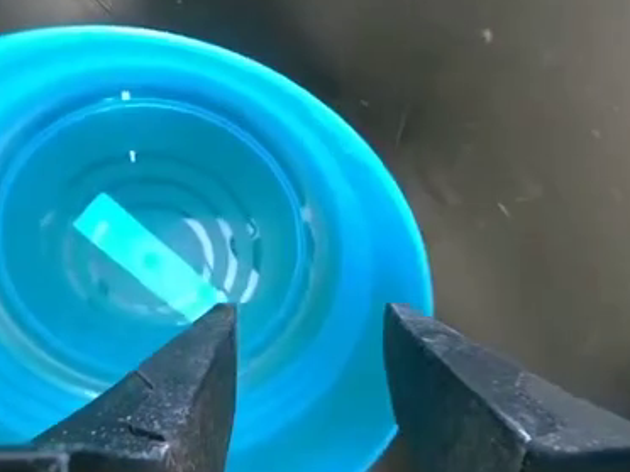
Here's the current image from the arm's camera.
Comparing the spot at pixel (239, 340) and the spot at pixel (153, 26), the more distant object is the spot at pixel (239, 340).
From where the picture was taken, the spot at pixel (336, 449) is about 5.1 inches away.
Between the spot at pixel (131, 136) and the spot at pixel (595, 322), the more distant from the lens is the spot at pixel (595, 322).
